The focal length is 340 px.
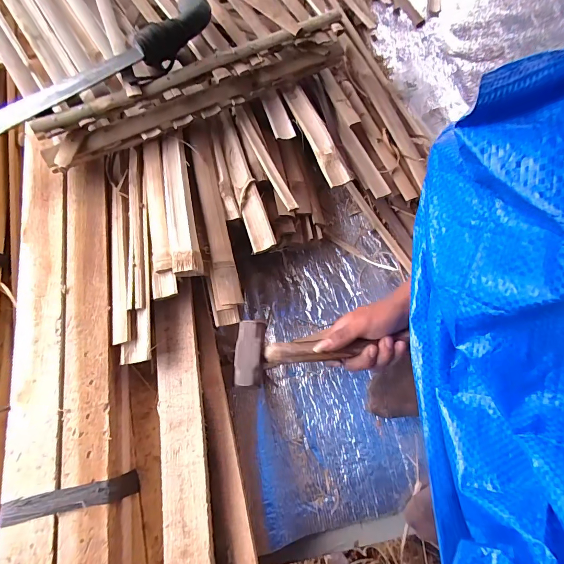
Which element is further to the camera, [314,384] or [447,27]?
[447,27]

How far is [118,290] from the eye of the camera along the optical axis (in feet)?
1.42

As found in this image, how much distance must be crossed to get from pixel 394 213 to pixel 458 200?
0.39m

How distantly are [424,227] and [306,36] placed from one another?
1.410ft

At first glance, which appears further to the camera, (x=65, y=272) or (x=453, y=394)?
(x=65, y=272)

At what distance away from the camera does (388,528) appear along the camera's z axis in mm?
471

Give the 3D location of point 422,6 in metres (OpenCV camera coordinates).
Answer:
(0.306, -0.599, 0.722)

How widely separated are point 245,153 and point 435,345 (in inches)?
16.32

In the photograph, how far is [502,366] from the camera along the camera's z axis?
0.21 metres

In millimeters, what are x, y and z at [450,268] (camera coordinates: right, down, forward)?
(110, -8, 217)

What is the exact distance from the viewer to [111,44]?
473mm

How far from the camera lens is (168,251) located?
44.4 centimetres

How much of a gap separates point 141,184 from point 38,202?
0.439 ft

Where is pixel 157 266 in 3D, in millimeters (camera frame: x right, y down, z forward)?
(-163, -20, 445)

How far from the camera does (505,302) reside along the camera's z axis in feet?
0.60

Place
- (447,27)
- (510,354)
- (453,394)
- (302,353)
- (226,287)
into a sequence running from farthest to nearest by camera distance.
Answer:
(447,27) > (226,287) > (302,353) > (453,394) > (510,354)

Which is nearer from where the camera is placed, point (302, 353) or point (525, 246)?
point (525, 246)

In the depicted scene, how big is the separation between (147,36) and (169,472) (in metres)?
0.55

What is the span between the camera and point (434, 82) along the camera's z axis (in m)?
0.65

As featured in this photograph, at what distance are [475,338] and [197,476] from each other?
341 millimetres

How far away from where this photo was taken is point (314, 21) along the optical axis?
540 mm

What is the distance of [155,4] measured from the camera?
52.6 centimetres

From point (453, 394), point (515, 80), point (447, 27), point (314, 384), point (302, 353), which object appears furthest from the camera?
point (447, 27)
